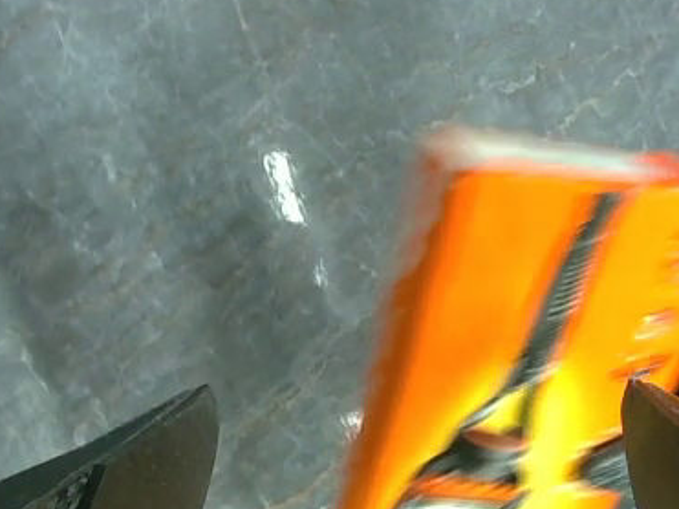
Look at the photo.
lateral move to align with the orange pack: 0.039 meters to the right
